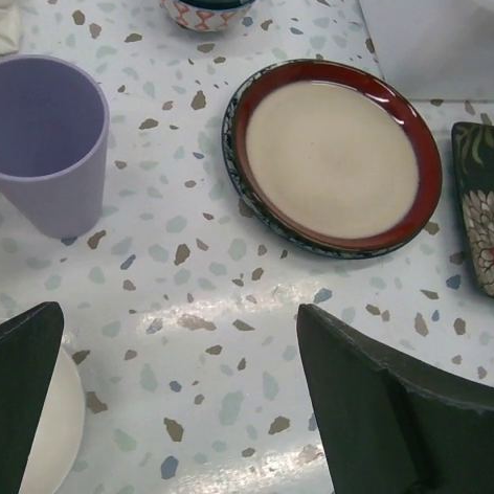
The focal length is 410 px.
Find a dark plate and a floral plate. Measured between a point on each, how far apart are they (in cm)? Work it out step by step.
Dark plate: pixel (293, 70), depth ≈ 40.0 cm
Floral plate: pixel (489, 153), depth ≈ 42.3 cm
Gap in the image plane ≈ 22.4 cm
Depth gap = 42.3 - 40.0 = 2.3 cm
Total distance = sqrt(gap in the image plane^2 + depth gap^2) = sqrt(22.4^2 + 2.3^2) = 22.5 cm
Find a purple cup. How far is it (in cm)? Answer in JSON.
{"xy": [30, 116], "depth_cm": 27.4}
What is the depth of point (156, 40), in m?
0.43
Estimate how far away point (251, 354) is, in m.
0.33
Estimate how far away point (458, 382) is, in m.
0.08
